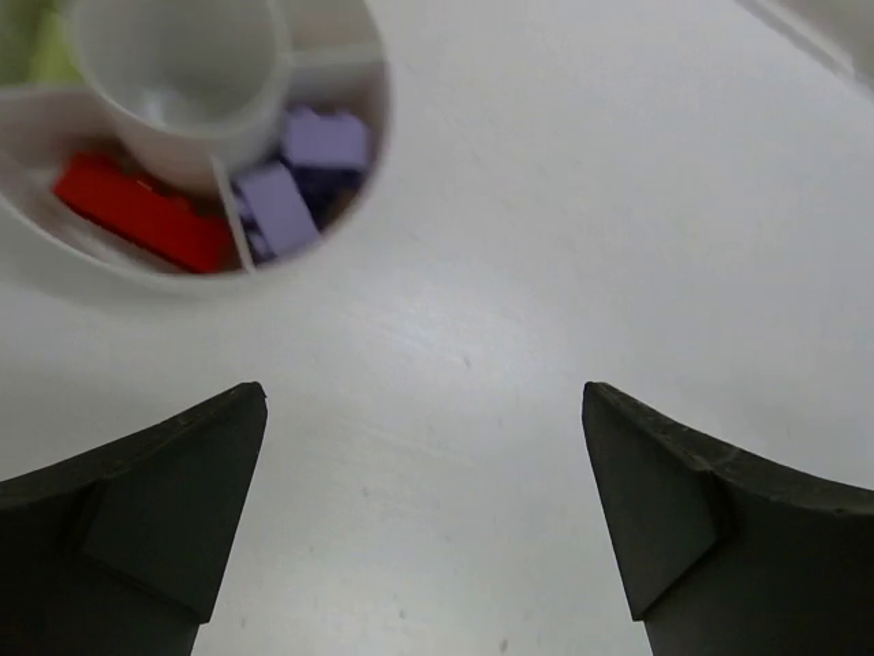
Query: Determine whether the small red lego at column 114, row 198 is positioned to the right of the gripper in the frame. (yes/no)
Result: no
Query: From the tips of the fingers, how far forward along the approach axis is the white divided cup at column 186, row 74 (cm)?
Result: 15.5 centimetres more.
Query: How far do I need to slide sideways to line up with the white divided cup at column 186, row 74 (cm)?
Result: Best guess: 10.6 centimetres left.
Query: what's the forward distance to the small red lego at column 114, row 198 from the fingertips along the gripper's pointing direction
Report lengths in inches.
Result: 3.5 inches ahead.
